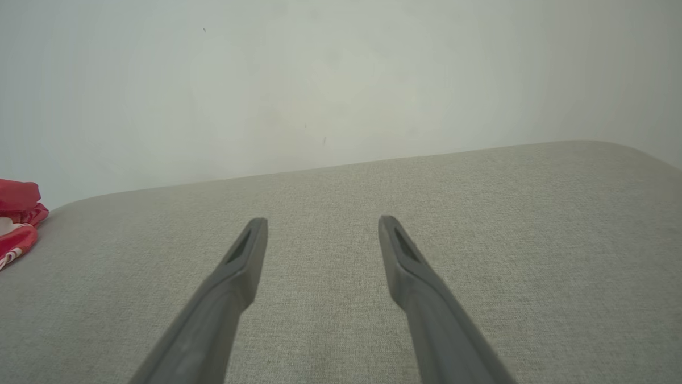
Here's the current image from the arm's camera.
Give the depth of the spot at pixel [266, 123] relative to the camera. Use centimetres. 62.2 cm
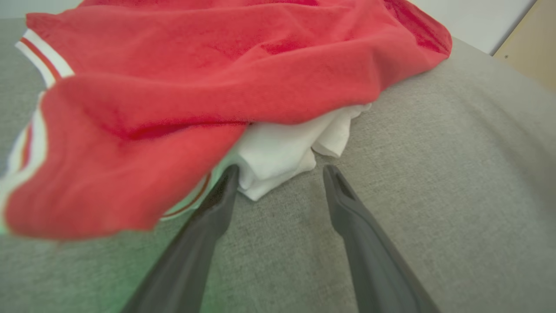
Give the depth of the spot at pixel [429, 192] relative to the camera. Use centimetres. 12.9 cm
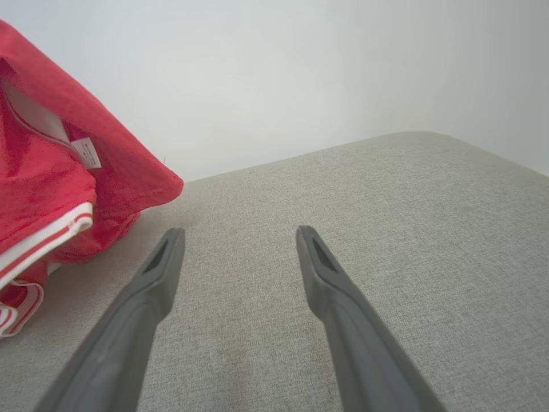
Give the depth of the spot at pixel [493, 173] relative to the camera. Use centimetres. 32.7 cm
